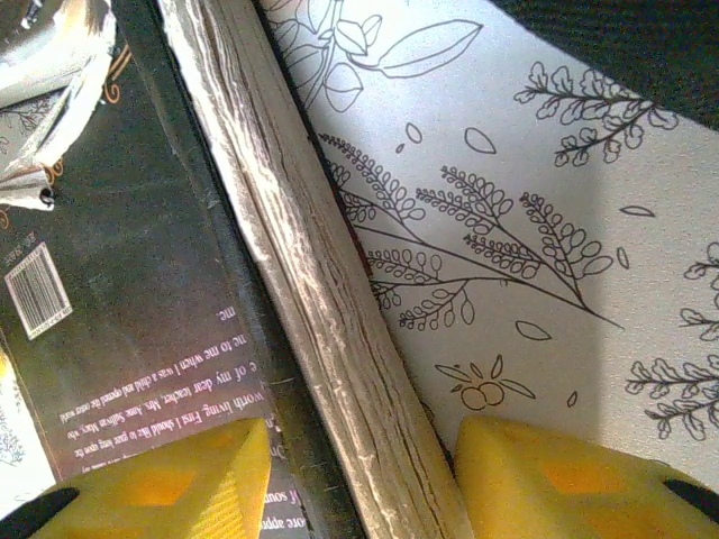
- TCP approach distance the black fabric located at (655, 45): 0.6 cm
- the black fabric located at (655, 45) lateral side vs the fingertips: Right
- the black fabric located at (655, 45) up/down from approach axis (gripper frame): Up: 7.5 cm
